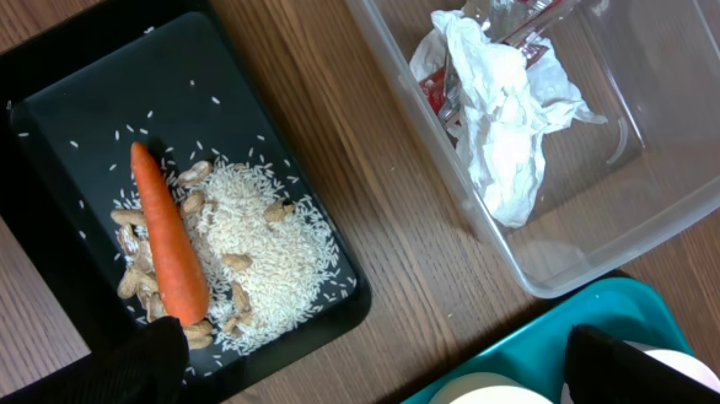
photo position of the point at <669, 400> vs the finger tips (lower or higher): lower
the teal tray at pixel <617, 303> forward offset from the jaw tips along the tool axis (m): 0.19
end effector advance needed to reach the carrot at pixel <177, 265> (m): 0.16
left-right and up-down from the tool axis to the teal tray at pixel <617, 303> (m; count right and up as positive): 0.20, -0.15
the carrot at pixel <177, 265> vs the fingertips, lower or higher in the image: higher
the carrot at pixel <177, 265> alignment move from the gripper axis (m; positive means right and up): -0.14, -0.09
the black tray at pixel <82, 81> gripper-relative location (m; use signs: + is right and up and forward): -0.22, 0.02, 0.23
